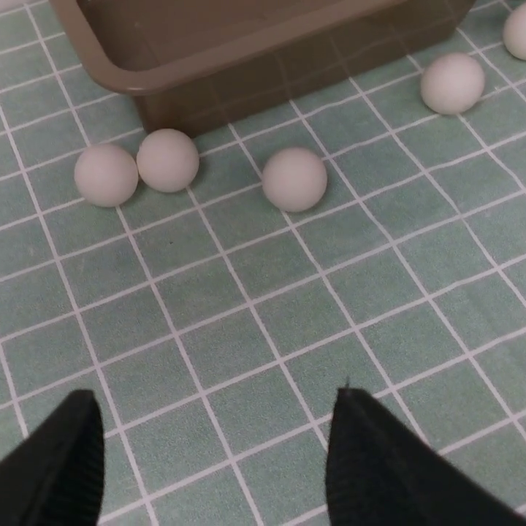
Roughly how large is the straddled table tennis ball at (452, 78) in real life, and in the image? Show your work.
Physical span ≈ 3.9 cm
Edges: (452, 52), (452, 114)
Apparent span = 114 - 52 = 62 px
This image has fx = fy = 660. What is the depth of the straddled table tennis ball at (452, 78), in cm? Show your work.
Depth = focal length × physical span / apparent span = 660 × 3.9 / 62 = 41.5 cm
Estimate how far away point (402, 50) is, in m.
0.471
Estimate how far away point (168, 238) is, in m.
0.415
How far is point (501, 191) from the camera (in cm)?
42.1
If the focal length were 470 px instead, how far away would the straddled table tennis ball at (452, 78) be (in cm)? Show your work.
Depth = focal length × physical span / apparent span = 470 × 3.9 / 62 = 29.6 cm
